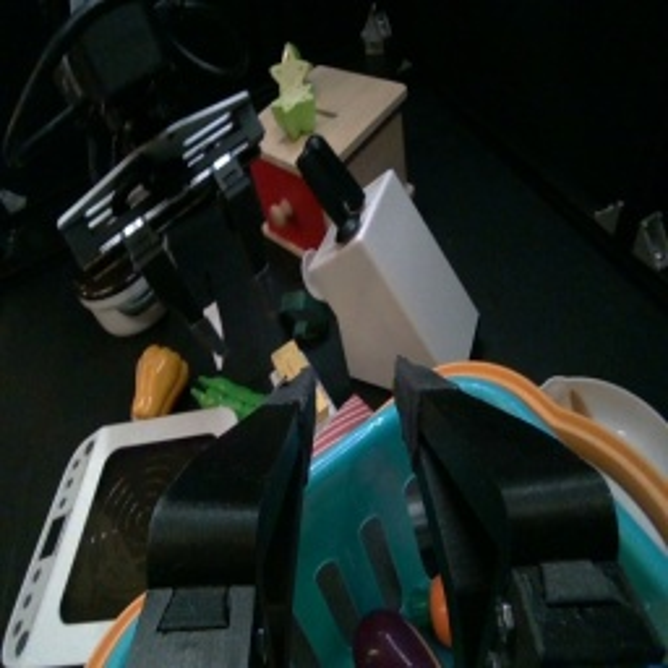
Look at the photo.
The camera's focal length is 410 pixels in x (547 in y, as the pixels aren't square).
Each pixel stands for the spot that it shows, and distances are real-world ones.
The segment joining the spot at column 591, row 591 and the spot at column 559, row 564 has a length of 5 mm.
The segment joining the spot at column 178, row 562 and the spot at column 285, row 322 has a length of 428 mm.
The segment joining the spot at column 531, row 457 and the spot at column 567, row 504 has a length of 11 mm.
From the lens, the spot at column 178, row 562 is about 72 mm away.
